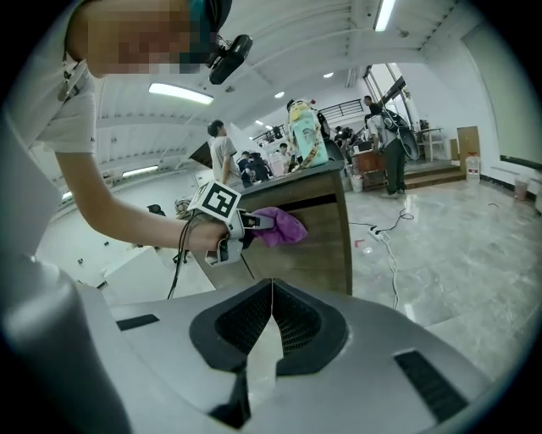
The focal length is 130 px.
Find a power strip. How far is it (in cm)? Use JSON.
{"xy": [380, 238], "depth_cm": 92.0}
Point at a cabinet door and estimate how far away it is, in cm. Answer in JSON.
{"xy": [318, 238], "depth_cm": 33.3}
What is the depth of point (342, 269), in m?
0.336
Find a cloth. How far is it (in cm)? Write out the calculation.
Position in the image: (279, 226)
Opposite edges: (280, 208), (280, 244)
Size in pixels = 244 − 208 = 36 px
Actual size ≈ 9.8 cm
Distance = focal length × actual size ÷ size in pixels = 130 × 9.8 ÷ 36 = 35.4 cm
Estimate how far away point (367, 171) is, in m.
2.029
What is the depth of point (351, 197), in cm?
212.4
